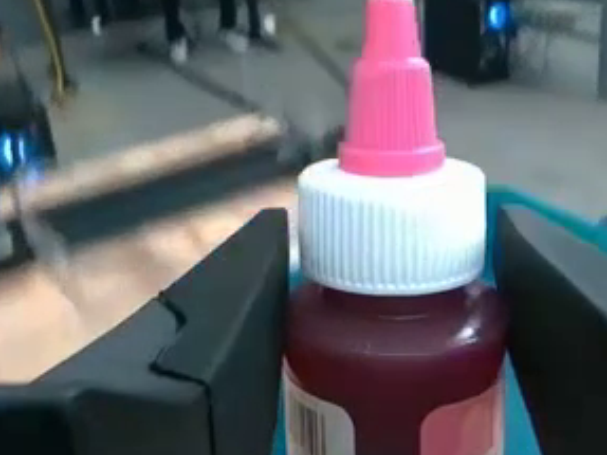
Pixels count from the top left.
The white cap @ (390,229): how long? -> It's about 1.0in long.
How far should the jaws open to grab the white cap @ (390,229)? -> Close to 0.6in.
What is the depth value of the white cap @ (390,229)? -> It's 3.5in away.
How far away from the viewer does the pink-tipped plastic squeeze bottle sit? -> About 3.4in.
How far apart, point to point, are the pink cap @ (390,147) and the white cap @ (390,229)? -> ~0.5in
How far into the scene is the pink cap @ (390,147), counting from the camera? -> Around 3.7in.
